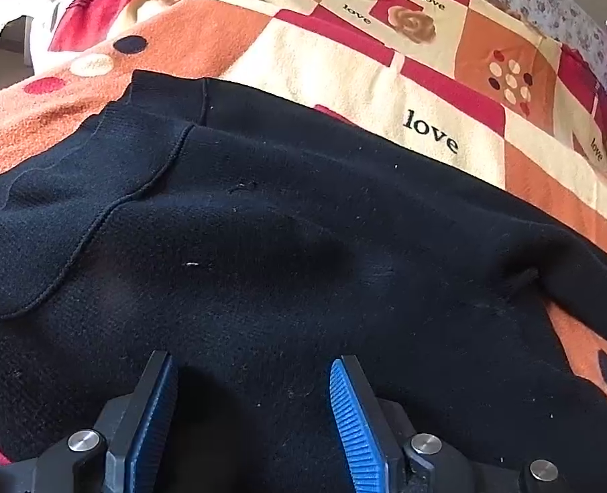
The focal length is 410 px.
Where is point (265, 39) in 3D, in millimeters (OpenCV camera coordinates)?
(-32, -199, 358)

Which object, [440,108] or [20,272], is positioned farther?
[440,108]

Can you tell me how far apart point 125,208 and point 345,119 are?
0.741 feet

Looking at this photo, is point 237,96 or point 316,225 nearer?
point 316,225

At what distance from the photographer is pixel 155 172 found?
0.173 m

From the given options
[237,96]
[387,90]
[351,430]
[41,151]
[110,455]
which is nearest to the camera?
[110,455]

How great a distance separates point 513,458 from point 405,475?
0.097 meters

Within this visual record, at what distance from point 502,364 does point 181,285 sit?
14.0cm

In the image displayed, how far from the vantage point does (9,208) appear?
0.443ft

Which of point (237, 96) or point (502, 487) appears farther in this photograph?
point (237, 96)

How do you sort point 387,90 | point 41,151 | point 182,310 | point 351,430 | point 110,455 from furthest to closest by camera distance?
point 387,90
point 41,151
point 182,310
point 351,430
point 110,455

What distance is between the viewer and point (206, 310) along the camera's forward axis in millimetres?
138

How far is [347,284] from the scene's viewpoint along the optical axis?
170 mm

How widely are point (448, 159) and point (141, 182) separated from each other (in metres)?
0.261

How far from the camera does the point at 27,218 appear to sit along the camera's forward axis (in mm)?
129

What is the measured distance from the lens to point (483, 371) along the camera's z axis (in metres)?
0.158

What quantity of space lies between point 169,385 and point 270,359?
0.127 feet

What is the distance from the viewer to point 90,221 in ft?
0.447

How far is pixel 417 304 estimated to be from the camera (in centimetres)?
17.4

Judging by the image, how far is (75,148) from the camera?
0.571 feet

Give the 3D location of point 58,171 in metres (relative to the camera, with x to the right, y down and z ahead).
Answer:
(-0.106, -0.035, 0.156)

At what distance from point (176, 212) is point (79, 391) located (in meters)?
0.077

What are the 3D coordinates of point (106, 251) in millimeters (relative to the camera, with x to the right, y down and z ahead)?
(-69, 1, 133)
